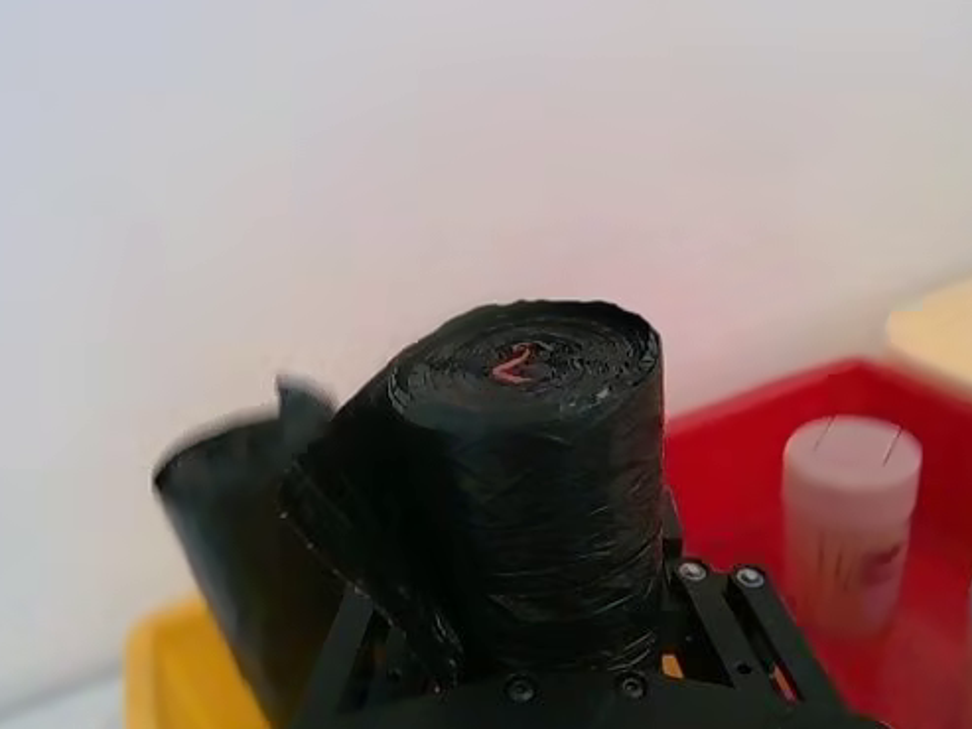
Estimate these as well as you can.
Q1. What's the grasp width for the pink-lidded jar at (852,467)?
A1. 4.2 cm

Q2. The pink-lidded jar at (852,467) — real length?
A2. 8.1 cm

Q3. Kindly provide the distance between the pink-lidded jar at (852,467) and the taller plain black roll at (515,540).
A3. 18.8 cm

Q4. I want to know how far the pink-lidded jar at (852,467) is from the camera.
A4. 26.7 cm

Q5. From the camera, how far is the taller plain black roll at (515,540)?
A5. 11.5 cm

